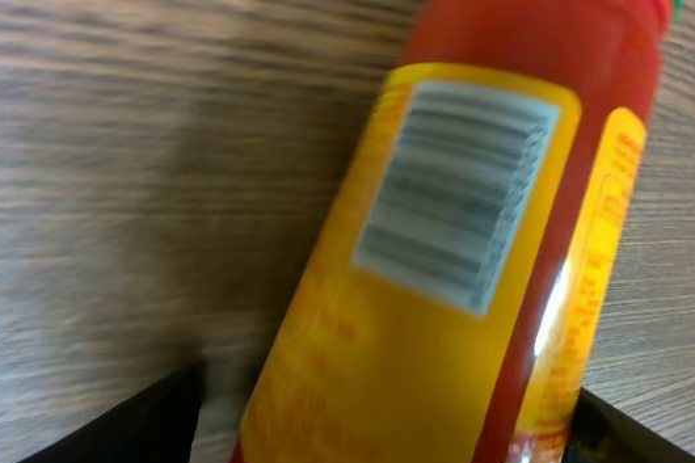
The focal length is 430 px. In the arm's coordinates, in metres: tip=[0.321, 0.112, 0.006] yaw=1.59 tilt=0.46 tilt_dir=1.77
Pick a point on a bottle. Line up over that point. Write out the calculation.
Bottle: at (420, 379)
Going straight down, the gripper lands at: (333, 345)
Gap right in the image ≈ -0.004 m
Gap up in the image ≈ 0.023 m, after correcting for the viewing angle (in raw pixels, the point is below the landing spot)
Image right, in the arm's axes = (cos(yaw), sin(yaw)) = (cos(1.59), sin(1.59)) = (-0.019, 1.000)
Image up, in the arm's axes = (-sin(yaw), cos(yaw)) = (-1.000, -0.019)
Move = gap right × image right + gap up × image up = -0.004 × (-0.019, 1.000) + 0.023 × (-1.000, -0.019) = (-0.023, -0.004) m
New position = tip + move = (0.321, 0.112) + (-0.023, -0.004) = (0.298, 0.108) m
Distance to move = √((-0.023)² + (-0.004)²) = 0.023 m
Lined up to begin with (within 0.02 m)? 0.023 ≥ 0.02, so no
